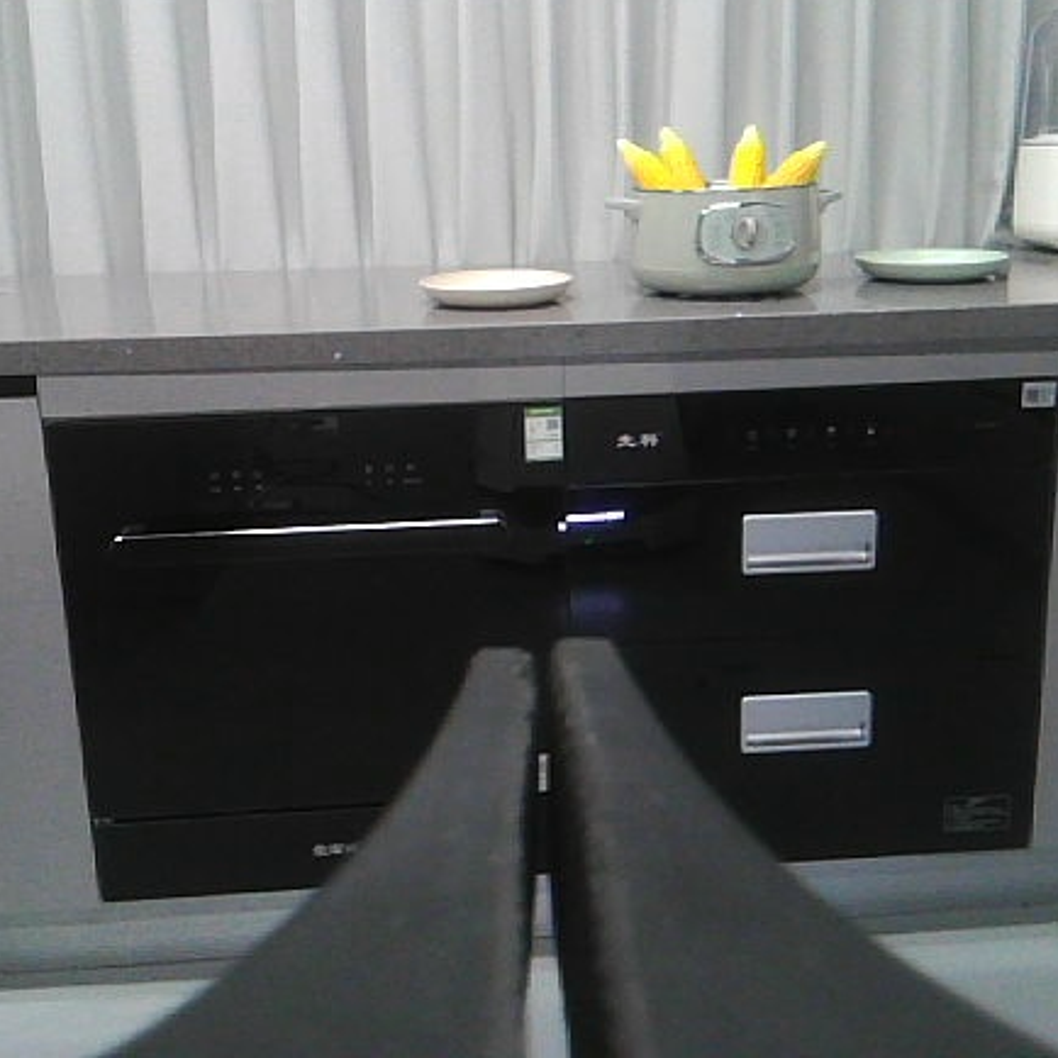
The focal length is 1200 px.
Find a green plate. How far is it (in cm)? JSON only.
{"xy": [932, 266], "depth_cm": 157.3}
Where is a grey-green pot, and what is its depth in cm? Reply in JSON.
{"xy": [717, 242], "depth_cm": 145.7}
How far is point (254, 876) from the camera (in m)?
1.51
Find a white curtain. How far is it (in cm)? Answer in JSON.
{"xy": [276, 57], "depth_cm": 192.2}
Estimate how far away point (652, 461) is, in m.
1.43
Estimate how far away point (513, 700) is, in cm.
10.3
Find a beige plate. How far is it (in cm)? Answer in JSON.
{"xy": [493, 286], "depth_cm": 158.4}
